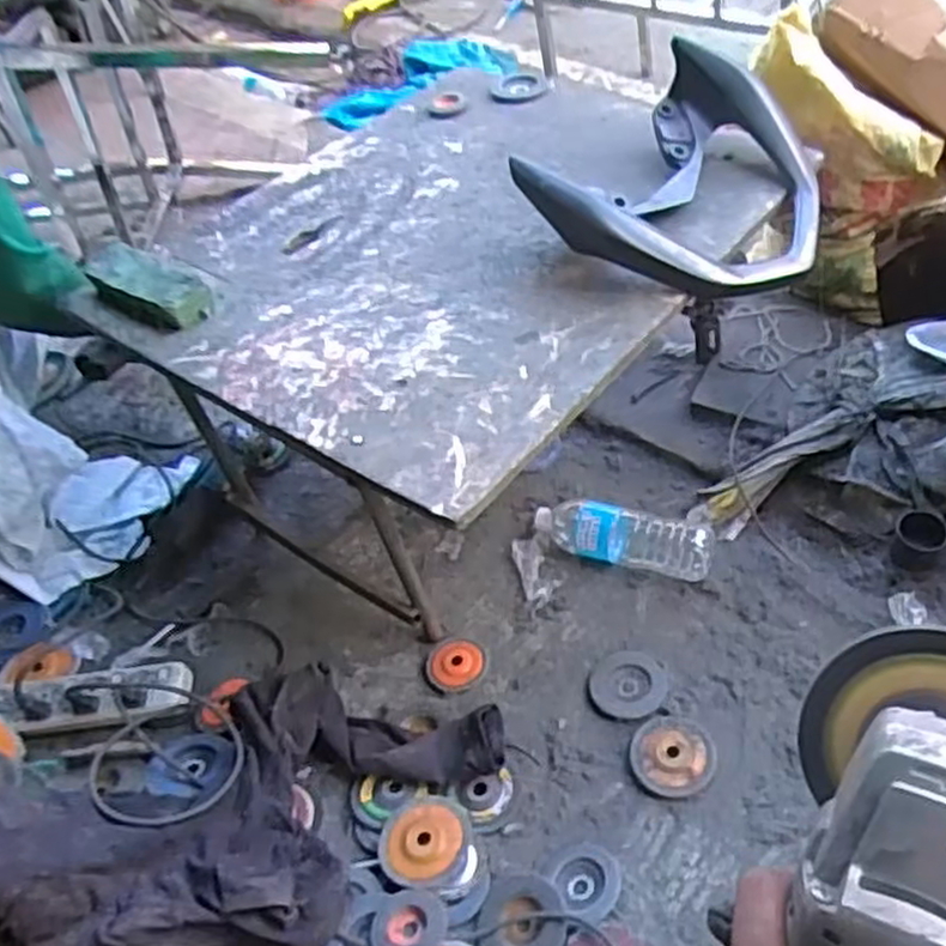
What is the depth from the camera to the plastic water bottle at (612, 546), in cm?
122.0
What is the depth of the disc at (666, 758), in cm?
101.9
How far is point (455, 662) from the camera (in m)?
1.106
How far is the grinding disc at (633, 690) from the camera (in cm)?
109.9
